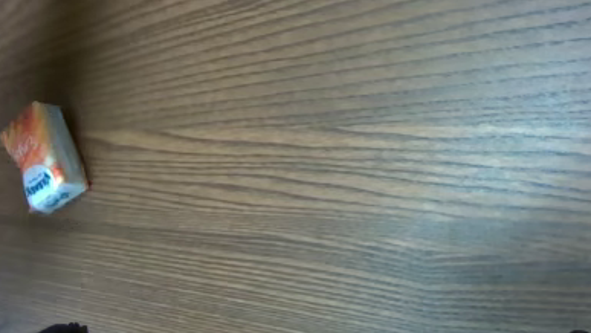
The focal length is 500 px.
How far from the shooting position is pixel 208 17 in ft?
1.182

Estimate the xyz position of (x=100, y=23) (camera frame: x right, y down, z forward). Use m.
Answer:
(-0.157, -0.115, 0.407)

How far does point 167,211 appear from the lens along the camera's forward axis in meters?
0.368

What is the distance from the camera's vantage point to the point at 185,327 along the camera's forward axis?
1.171ft

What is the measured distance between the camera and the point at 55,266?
417 millimetres

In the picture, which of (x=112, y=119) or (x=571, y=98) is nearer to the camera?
(x=571, y=98)

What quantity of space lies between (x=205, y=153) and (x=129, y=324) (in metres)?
0.145

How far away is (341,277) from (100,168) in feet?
0.706

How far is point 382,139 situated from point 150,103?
0.184 m

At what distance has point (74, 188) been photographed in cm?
39.4

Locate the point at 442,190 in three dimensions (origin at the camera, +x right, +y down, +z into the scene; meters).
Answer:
(0.085, 0.014, 0.283)

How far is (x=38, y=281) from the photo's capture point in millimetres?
425

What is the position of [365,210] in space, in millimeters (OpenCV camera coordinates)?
(43, 27, 302)

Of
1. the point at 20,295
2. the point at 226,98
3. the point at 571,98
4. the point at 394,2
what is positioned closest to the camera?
the point at 571,98

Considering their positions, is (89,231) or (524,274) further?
(89,231)

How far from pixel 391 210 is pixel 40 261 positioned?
30.6 cm

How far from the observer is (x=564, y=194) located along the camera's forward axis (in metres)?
0.255

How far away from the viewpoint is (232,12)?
351 millimetres

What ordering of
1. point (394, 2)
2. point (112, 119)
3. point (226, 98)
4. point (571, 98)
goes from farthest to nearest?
1. point (112, 119)
2. point (226, 98)
3. point (394, 2)
4. point (571, 98)

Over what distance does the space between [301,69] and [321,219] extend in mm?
98

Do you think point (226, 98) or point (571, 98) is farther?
point (226, 98)

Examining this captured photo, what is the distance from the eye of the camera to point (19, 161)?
0.403 m

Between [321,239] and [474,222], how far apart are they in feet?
0.309
